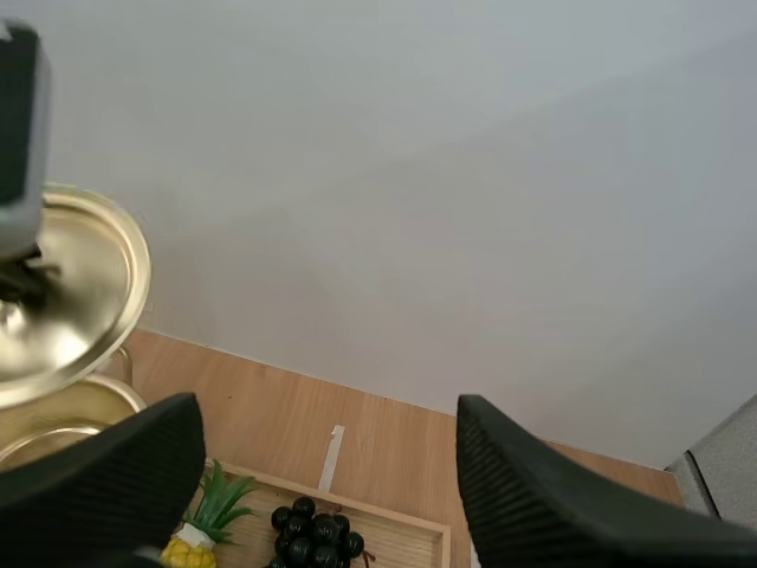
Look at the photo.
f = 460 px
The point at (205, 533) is 5.7 cm above the tabletop.
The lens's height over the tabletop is 46.5 cm.
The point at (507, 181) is 31.2 cm above the tabletop.
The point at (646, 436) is 5.2 cm above the tabletop.
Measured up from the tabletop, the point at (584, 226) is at 29.2 cm.
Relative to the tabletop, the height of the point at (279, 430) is 0.0 cm.
